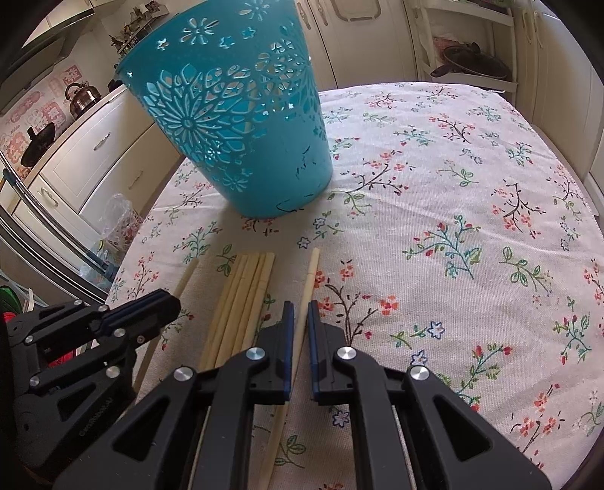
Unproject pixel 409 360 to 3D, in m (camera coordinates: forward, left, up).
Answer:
(0.097, -0.053, -0.053)

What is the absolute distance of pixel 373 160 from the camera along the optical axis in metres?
0.19

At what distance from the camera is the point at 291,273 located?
0.489 feet

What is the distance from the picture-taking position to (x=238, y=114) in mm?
106

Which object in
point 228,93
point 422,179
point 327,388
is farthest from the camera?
point 422,179

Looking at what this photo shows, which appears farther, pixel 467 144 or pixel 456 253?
pixel 467 144

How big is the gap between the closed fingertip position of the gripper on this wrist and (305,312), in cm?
0.3

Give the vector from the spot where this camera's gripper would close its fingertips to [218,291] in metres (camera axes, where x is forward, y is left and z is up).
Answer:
(0.029, 0.061, 0.009)

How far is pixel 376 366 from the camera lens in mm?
71

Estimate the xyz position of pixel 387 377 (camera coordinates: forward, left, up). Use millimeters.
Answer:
(71, -31, -45)

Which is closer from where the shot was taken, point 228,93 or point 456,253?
point 228,93

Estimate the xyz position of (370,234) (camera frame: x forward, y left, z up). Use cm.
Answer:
(14.6, -4.4, 1.2)

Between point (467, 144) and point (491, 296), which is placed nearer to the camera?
point (491, 296)

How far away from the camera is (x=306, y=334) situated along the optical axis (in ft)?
0.41

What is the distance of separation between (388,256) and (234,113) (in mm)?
121

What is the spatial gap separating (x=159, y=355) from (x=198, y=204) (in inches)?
6.27

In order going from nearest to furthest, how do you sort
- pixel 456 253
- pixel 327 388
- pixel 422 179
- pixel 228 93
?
pixel 327 388 < pixel 228 93 < pixel 456 253 < pixel 422 179

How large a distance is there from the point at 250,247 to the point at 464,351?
15.7 centimetres

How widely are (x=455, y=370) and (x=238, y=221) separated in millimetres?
191

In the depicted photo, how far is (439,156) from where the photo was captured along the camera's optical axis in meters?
0.17

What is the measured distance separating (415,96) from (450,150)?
14.0cm

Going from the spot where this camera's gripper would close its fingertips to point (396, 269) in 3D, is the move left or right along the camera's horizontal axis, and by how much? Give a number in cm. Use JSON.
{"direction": "right", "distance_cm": 5.4}

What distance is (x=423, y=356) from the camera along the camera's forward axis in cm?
9.6

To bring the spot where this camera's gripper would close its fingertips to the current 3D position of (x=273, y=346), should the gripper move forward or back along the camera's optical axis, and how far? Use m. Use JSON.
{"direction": "back", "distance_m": 0.043}

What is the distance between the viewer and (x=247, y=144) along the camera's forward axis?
0.12m

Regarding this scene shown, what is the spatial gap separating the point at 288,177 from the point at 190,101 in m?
0.08

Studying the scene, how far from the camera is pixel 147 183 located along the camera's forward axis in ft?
3.71
